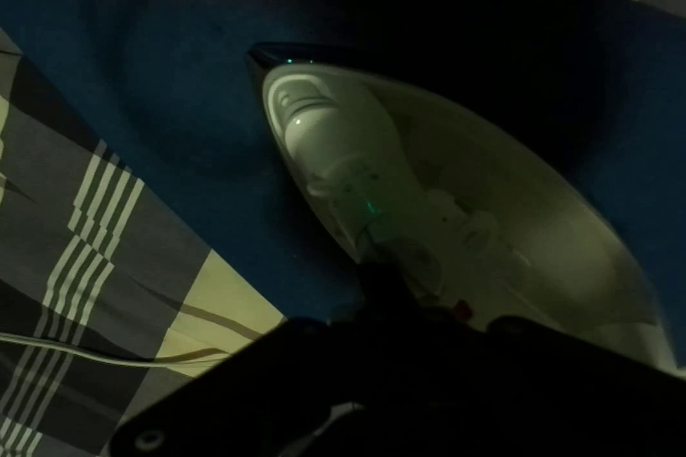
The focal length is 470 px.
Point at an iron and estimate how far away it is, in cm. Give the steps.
Pixel: (462, 187)
Opposite edges: (261, 91), (672, 347)
Span in pixels = √((672 - 261)² + (347 - 91)²) = 484 px
Physical span ≈ 23.1 cm
Depth = focal length · physical span / span in pixels = 470 · 23.1 / 484 = 22.4 cm
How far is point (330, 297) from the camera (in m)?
0.34
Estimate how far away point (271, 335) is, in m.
0.12
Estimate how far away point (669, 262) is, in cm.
29.6
